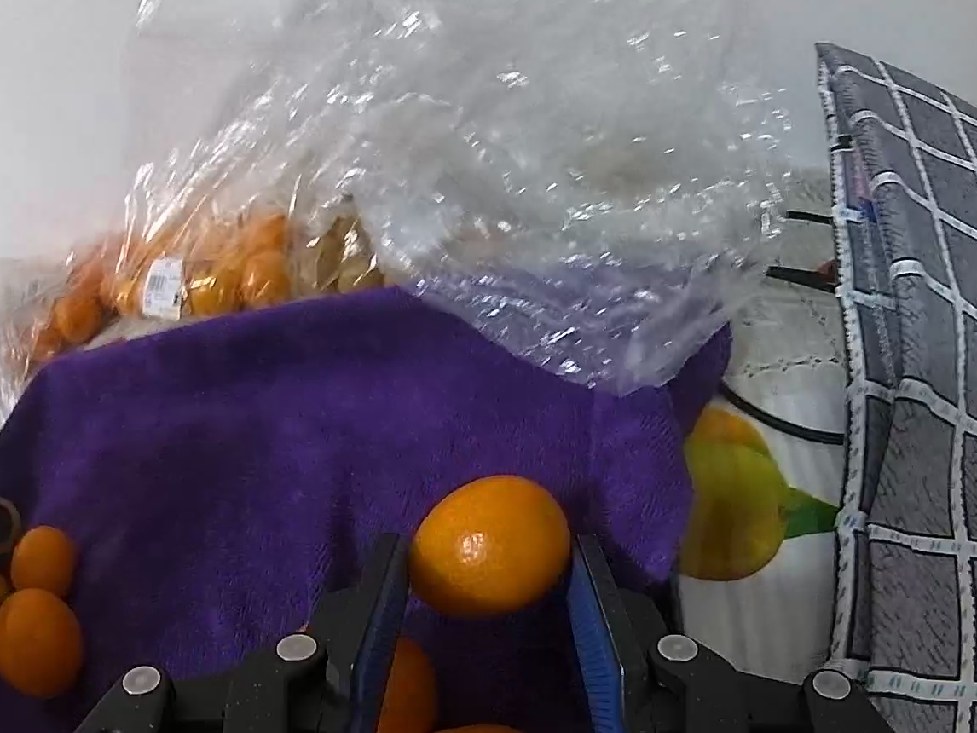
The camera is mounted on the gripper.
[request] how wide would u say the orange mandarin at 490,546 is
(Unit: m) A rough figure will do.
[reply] About 0.04 m, judging by the image.
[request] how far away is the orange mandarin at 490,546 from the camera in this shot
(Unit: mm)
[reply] The depth is 106 mm.
